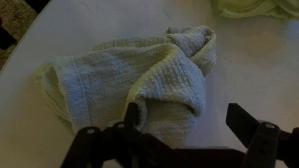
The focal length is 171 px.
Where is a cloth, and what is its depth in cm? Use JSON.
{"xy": [105, 81], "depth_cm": 15.7}
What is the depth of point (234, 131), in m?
0.146
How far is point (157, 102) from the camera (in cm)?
15.6
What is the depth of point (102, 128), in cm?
16.1
